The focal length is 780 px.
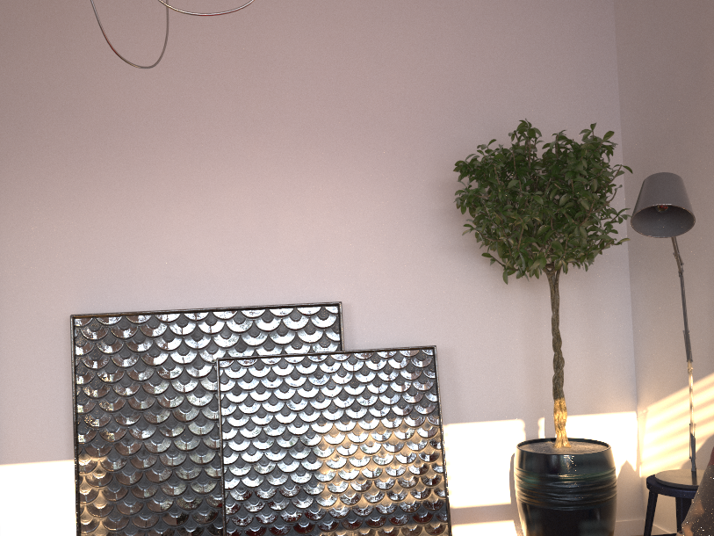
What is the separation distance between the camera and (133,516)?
3.43 metres

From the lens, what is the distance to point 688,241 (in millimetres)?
3497

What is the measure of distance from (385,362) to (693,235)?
4.79ft

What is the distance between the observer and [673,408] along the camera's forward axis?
3.66 metres

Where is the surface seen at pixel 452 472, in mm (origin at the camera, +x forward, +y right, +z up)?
(3812, 468, -1001)

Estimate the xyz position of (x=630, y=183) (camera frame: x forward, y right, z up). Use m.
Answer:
(3.97, 1.37, 0.42)

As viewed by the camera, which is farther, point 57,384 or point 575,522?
point 57,384

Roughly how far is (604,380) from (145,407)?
2261 millimetres

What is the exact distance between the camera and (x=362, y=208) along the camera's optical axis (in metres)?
3.81

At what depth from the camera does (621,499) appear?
3939 millimetres

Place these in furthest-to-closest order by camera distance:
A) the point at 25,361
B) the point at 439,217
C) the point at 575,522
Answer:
the point at 439,217
the point at 25,361
the point at 575,522

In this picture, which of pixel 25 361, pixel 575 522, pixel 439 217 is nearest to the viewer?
pixel 575 522

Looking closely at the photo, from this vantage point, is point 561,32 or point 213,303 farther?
point 561,32

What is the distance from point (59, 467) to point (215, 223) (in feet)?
4.40

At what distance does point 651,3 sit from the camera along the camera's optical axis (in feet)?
12.2

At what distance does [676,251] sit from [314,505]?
6.06ft

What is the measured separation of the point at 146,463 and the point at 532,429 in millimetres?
1875

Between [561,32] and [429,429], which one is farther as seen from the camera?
[561,32]

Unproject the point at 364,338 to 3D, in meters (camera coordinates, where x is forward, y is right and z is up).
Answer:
(3.78, 0.03, -0.34)

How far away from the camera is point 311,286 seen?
12.3ft

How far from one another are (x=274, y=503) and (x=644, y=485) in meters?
1.88

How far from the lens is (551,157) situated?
136 inches

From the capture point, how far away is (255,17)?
3.78 meters
